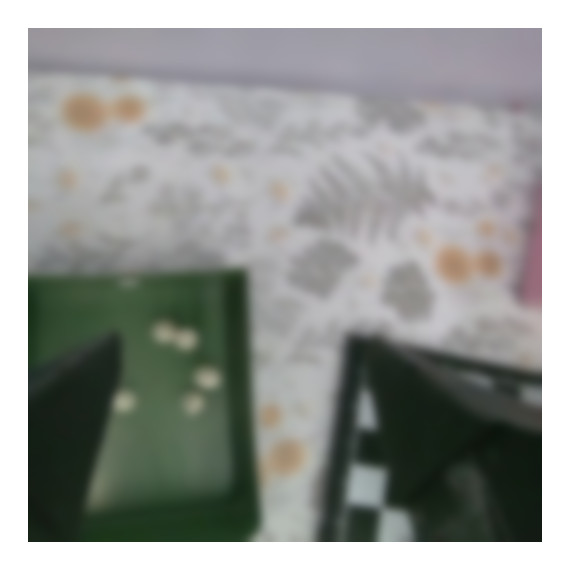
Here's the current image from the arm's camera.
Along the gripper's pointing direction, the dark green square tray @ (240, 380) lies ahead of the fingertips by 91mm.
